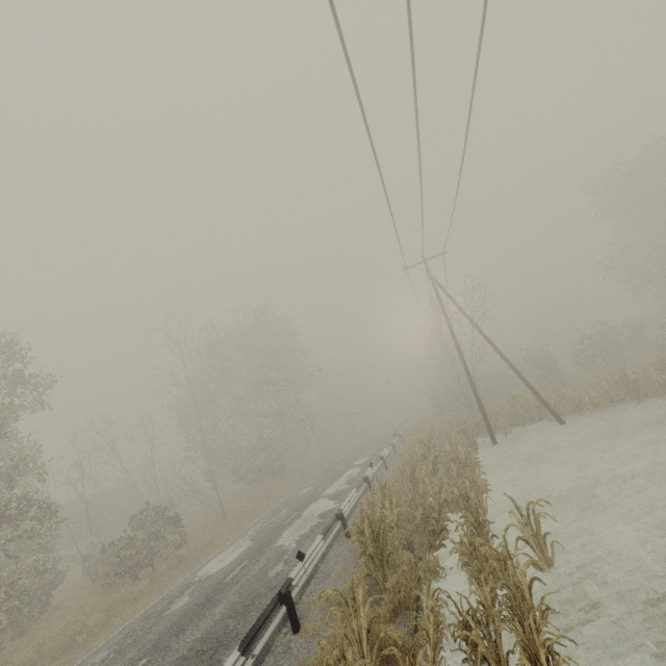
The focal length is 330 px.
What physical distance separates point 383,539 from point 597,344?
31.7 m

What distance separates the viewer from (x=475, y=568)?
6.75m

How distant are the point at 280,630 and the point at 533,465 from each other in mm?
12116

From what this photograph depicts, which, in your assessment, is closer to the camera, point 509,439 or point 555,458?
point 555,458

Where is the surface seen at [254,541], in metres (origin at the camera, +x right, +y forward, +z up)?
(-3.76, 15.95, -9.99)

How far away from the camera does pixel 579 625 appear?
20.4 feet

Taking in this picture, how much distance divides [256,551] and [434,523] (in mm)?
8642

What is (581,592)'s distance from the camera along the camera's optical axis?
6965 mm

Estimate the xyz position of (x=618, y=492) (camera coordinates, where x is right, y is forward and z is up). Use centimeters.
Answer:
(871, 1016, -487)

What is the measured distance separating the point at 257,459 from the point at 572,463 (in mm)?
28950

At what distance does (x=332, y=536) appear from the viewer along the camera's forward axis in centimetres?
1320

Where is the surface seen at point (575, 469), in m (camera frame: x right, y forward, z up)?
(9.31, 12.76, -5.24)

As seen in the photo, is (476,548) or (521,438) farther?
(521,438)

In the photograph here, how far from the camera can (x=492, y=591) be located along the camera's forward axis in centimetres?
731

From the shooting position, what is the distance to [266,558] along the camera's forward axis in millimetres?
13078

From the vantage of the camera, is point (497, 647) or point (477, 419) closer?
point (497, 647)

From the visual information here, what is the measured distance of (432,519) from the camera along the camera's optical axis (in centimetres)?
992

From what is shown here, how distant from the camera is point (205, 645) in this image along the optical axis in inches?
334

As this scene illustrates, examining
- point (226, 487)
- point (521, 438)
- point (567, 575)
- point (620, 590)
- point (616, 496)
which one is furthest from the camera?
point (226, 487)

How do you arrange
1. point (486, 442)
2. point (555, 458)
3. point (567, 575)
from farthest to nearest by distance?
point (486, 442) → point (555, 458) → point (567, 575)

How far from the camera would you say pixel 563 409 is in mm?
20219

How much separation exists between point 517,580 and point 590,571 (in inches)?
103
